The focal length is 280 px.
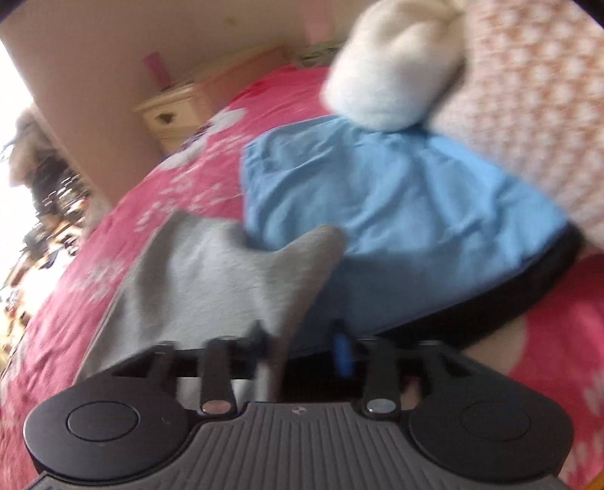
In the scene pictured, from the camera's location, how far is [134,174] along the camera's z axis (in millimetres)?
1162

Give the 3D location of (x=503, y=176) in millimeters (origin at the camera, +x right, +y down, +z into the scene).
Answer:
(148, -60, 159)

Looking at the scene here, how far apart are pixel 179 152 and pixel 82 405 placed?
50.5 cm

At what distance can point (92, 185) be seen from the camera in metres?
1.027

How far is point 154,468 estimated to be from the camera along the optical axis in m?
0.036

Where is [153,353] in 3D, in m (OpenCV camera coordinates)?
(-0.048, 0.031, 0.080)

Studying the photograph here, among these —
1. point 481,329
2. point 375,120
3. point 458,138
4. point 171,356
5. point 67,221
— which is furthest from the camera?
point 67,221

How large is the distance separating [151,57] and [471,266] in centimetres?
111.9

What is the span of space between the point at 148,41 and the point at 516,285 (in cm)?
152.5

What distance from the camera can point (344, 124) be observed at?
299 mm

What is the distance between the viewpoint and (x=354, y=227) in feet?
0.668

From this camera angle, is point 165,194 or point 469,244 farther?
point 165,194

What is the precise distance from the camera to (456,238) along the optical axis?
0.167m

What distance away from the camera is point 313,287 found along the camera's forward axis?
14.0 centimetres

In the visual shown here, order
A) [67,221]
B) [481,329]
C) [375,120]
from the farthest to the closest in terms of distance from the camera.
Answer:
[67,221] → [375,120] → [481,329]

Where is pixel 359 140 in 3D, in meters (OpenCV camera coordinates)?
(0.063, -0.124, 0.271)

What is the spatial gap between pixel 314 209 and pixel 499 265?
14.7 cm

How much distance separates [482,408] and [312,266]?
104 mm

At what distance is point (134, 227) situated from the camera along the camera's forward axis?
355 millimetres

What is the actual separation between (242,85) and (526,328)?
0.894 meters

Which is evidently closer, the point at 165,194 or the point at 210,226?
the point at 210,226

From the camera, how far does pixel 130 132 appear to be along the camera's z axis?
41.40 inches

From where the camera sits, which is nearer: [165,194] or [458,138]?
[458,138]
